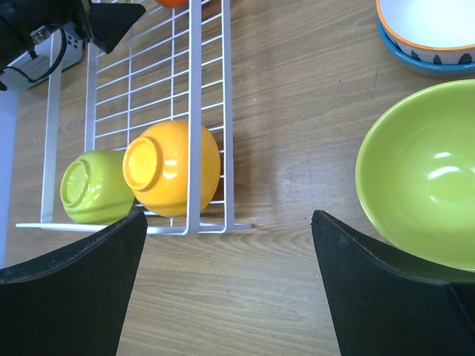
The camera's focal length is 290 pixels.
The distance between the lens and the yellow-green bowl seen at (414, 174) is 20.9 cm.
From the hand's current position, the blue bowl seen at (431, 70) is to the right.
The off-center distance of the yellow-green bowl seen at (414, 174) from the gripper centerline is 13.3 cm right.
